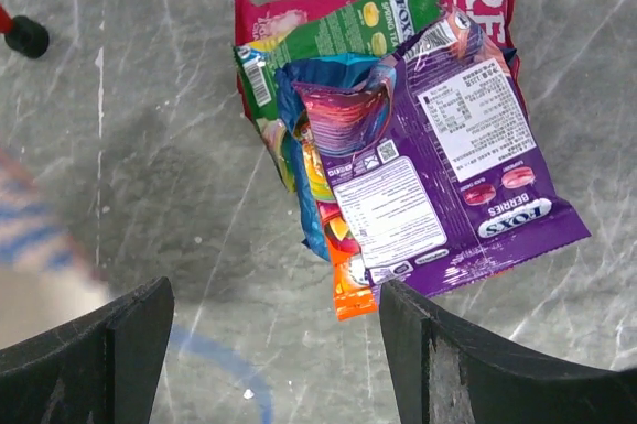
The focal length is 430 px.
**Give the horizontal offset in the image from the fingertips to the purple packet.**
Right: 9.2 cm

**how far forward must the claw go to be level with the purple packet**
11.8 cm

